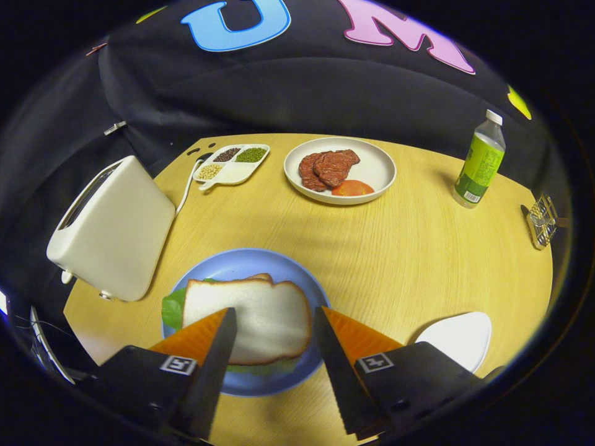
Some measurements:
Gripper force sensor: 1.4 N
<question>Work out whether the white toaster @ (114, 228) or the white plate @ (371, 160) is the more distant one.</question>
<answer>The white plate.</answer>
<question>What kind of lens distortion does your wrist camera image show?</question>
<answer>Wide-angle, fisheye-style distortion</answer>
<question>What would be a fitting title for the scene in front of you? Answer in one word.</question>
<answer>Sandwich</answer>
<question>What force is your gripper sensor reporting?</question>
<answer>1.4 N</answer>
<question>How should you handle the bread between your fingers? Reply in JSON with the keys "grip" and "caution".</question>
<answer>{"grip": "gentle, from opposite sides", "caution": "avoid squashing it or letting the filling slip out"}</answer>
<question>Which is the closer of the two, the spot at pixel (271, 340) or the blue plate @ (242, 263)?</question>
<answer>The spot at pixel (271, 340).</answer>
